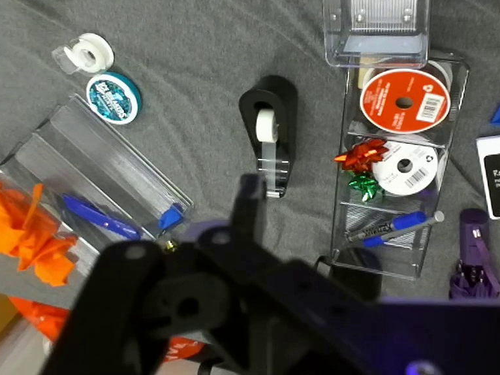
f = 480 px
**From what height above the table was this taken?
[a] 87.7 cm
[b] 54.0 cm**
[b] 54.0 cm

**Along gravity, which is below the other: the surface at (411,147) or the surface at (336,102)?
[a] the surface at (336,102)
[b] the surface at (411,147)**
[a] the surface at (336,102)

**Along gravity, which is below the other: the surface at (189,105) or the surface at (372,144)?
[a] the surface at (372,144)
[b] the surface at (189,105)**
[b] the surface at (189,105)

